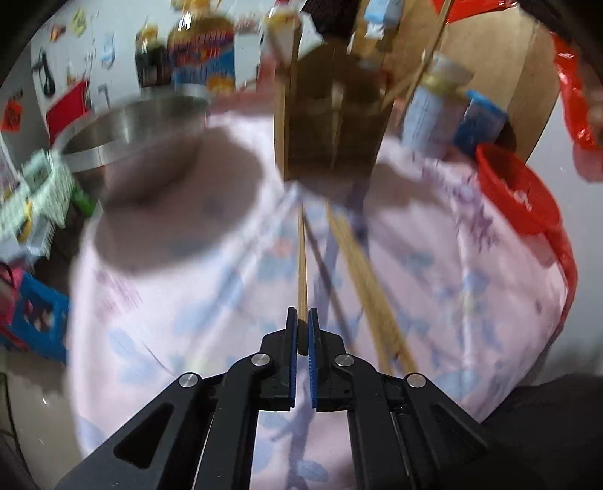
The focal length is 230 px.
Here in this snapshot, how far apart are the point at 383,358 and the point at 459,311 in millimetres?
116

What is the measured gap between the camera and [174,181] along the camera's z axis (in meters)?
0.290

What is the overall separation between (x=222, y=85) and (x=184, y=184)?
0.325 m

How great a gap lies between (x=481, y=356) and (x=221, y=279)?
29.7cm

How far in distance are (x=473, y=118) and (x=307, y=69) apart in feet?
1.495

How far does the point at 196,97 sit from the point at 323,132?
0.245m

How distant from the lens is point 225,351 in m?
0.182

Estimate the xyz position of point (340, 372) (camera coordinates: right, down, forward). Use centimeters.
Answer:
(1.3, 4.1, 7.3)

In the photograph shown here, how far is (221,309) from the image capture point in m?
0.204

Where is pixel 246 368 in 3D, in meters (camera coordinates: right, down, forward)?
(-0.020, 0.039, 0.073)

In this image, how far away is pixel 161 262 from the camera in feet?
0.732

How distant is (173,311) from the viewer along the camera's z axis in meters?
0.196

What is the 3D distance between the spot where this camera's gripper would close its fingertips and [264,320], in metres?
0.083

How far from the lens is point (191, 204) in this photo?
27.5cm

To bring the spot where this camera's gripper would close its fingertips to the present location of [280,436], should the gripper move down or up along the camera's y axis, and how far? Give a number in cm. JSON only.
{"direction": "down", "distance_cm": 10.8}

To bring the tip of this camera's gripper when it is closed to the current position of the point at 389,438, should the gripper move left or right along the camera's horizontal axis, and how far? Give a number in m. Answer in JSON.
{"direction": "right", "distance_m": 0.023}

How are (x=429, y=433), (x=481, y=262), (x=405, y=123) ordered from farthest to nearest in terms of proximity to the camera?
(x=405, y=123)
(x=481, y=262)
(x=429, y=433)

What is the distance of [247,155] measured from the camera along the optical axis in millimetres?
346

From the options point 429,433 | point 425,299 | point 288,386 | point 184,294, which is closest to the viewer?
point 429,433

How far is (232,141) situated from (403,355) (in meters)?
0.419

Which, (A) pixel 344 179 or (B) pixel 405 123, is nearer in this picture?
(A) pixel 344 179

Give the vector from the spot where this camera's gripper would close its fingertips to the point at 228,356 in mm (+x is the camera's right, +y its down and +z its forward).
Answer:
(-64, 51, 49)

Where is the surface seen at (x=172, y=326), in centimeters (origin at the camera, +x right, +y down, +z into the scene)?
(-12.3, 6.6, 18.7)

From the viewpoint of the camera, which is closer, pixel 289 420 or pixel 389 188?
pixel 289 420

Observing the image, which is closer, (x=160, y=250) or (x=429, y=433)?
(x=429, y=433)

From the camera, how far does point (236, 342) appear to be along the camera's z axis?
7.38 inches

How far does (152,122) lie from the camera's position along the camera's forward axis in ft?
1.045
